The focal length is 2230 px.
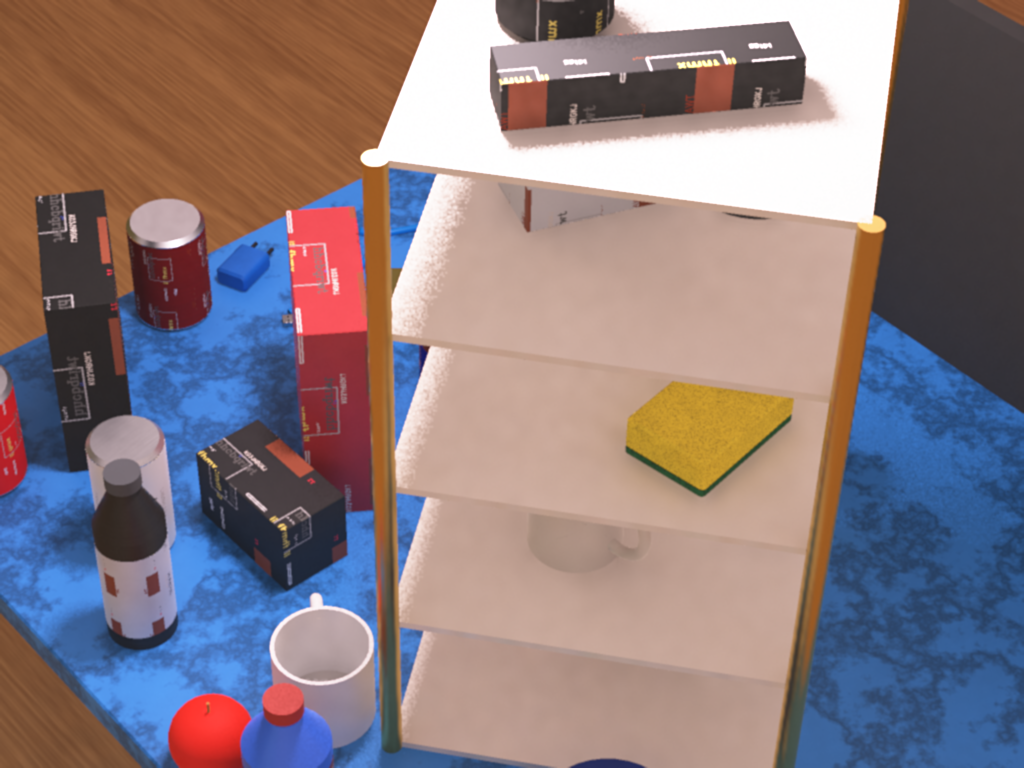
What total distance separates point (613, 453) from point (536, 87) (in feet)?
1.079

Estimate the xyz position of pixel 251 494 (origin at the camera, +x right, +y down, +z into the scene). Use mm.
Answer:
(-221, 94, 1899)

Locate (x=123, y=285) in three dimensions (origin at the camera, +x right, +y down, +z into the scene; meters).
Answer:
(-0.590, -0.150, 3.392)

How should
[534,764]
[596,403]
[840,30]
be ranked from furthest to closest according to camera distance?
[534,764]
[596,403]
[840,30]

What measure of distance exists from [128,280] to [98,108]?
457 millimetres

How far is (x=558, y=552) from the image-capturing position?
5.654 ft

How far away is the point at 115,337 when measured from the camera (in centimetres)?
192.3

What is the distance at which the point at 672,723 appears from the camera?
5.946 feet

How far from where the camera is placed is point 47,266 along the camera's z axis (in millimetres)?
1930

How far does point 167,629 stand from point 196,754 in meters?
0.166

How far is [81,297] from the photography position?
6.236 ft

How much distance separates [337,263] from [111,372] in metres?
0.224

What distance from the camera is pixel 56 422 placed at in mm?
2067

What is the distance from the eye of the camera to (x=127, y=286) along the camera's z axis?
3.390 metres

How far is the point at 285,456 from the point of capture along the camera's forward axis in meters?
1.934

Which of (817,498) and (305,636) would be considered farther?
(305,636)

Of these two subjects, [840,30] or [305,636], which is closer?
[840,30]
